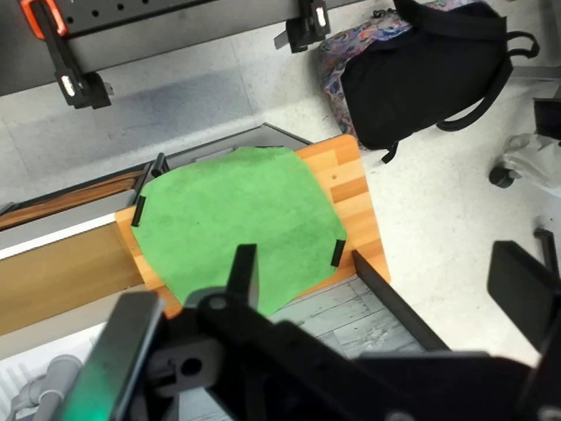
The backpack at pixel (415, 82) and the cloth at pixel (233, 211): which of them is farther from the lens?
The backpack
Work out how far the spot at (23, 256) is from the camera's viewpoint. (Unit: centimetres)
About 73.9 centimetres
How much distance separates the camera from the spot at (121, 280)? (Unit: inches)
About 30.8 inches
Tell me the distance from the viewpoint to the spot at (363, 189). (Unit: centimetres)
About 69.1 centimetres
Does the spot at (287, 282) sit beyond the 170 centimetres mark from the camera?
Nope
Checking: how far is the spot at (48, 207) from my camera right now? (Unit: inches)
About 35.7 inches
